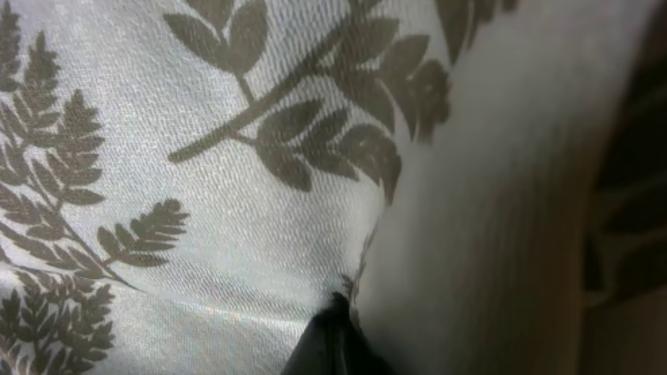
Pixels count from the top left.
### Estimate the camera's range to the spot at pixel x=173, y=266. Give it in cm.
11.0 centimetres

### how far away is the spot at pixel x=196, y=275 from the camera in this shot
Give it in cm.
11.0 centimetres

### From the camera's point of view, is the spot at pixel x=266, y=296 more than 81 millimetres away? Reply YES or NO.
YES

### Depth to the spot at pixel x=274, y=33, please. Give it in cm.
8.3 centimetres

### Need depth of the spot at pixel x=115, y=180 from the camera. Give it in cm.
10.5 centimetres

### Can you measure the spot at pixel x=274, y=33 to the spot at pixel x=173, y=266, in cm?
6.3 centimetres

